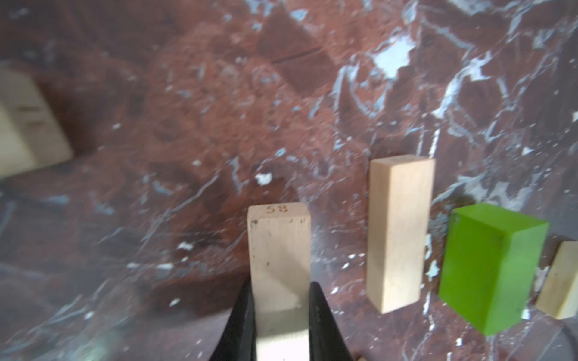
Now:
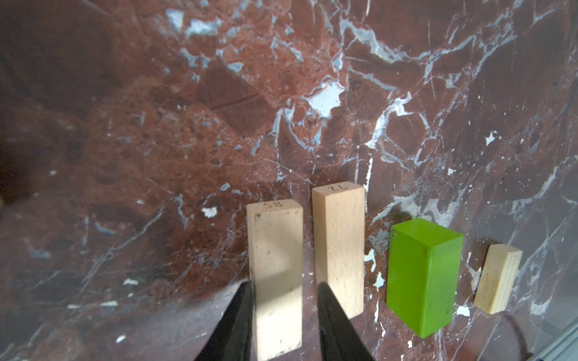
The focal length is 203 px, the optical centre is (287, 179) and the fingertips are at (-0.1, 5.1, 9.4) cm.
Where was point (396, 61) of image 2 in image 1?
[478, 12]
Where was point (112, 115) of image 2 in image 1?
[173, 66]
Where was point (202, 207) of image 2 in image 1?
[257, 173]
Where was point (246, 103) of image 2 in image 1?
[307, 58]
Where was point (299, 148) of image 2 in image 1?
[360, 113]
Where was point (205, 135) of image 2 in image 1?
[263, 93]
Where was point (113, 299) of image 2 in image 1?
[168, 262]
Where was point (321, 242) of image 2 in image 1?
[378, 219]
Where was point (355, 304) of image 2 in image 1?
[410, 291]
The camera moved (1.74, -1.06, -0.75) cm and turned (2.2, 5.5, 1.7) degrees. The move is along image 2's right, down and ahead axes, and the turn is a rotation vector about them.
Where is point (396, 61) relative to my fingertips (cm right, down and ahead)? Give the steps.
Same point in image 1: (478, 12)
Lens distortion: small
Corrected for the turn = (478, 12) rotated by (-2.2, -5.5, -1.7) degrees = (435, 32)
Parallax in x = 435 - 396 = 39 px
Pixels from centre = 435 - 287 = 148 px
Depth = (focal length · move right - pixels from centre · move ahead) / parallax = (203 · 1.74 - 148 · (-0.75)) / 39 = (353.22 - (-111)) / 39 = 464.22 / 39 = 11.9 cm
Right of the camera ≈ 6.4 cm
Down from the camera ≈ -6.5 cm
From the fingertips = (right, down, depth) - fingertips = (6.4, -6.5, 11.9) - (-0.1, 5.1, 9.4) = (6.5, -11.6, 2.5) cm
Is that point where the fingertips would close? no
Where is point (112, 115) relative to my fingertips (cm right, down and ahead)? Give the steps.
Same point in image 1: (173, 66)
Lens distortion: small
Corrected for the turn = (173, 66) rotated by (-2.2, -5.5, -1.7) degrees = (145, 73)
Parallax in y = 73 - 115 = -42 px
Pixels from centre = 73 - 179 = -106 px
Depth = (focal length · move down - pixels from centre · move ahead) / parallax = (203 · (-1.06) - (-106) · (-0.75)) / (-42) = (-215.18 - 79.5) / (-42) = -294.68 / (-42) = 7.0 cm
Right of the camera = (x - centre x) · depth / focal length = (112 - 287) · 7.0 / 203 = -6.0 cm
Down from the camera = (y - centre y) · depth / focal length = (115 - 179) · 7.0 / 203 = -2.2 cm
From the fingertips = (right, down, depth) - fingertips = (-6.0, -2.2, 7.0) - (-0.1, 5.1, 9.4) = (-5.9, -7.3, -2.4) cm
Is that point where the fingertips would close? no
